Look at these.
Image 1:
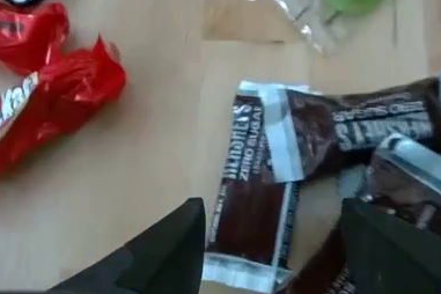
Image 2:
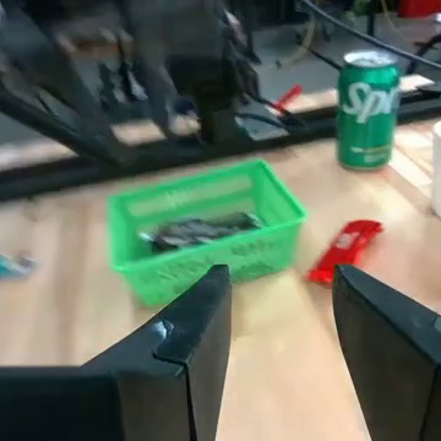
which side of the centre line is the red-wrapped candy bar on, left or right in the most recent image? Right.
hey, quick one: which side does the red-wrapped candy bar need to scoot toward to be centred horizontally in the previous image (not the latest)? Right.
